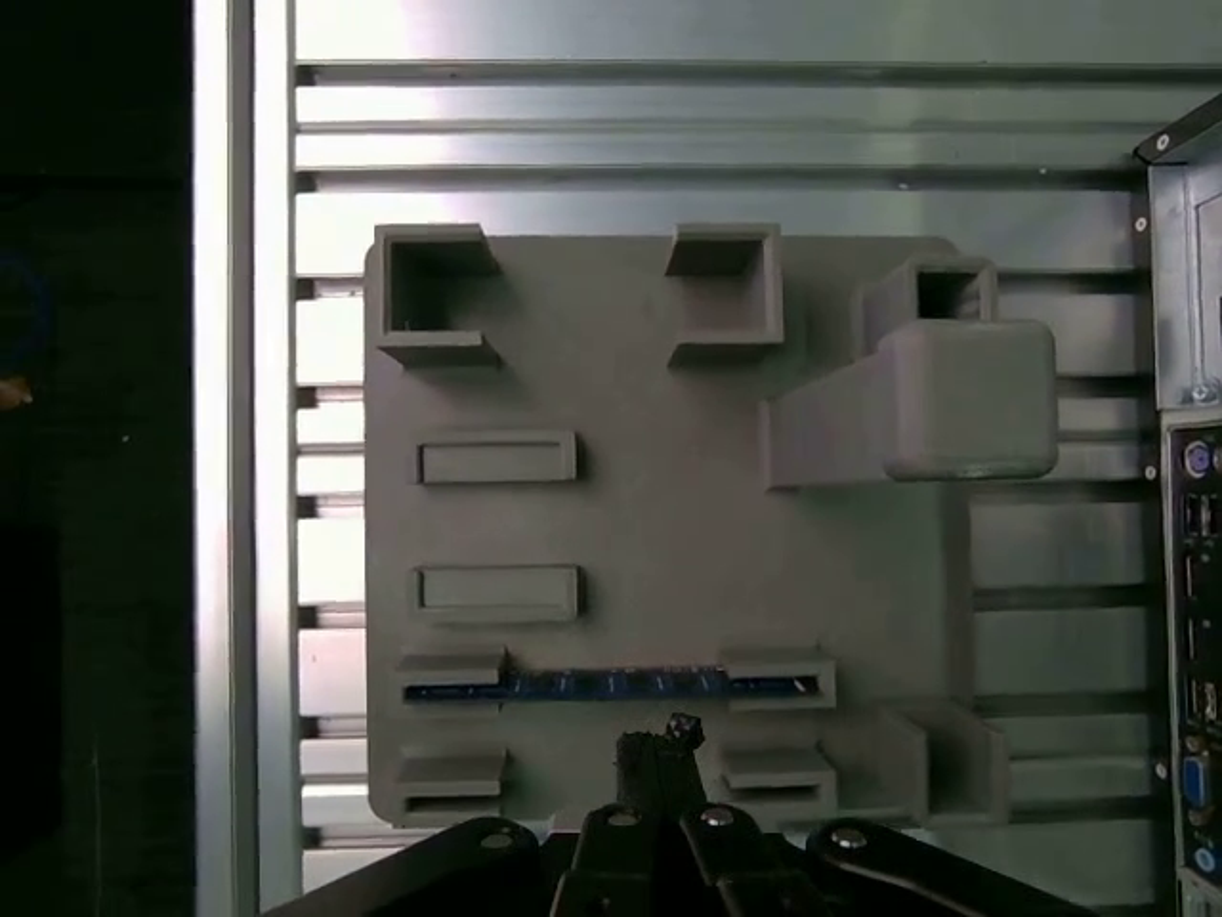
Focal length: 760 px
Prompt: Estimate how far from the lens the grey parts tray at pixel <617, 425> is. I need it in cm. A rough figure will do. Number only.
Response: 27

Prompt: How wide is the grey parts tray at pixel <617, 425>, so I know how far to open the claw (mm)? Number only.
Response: 217

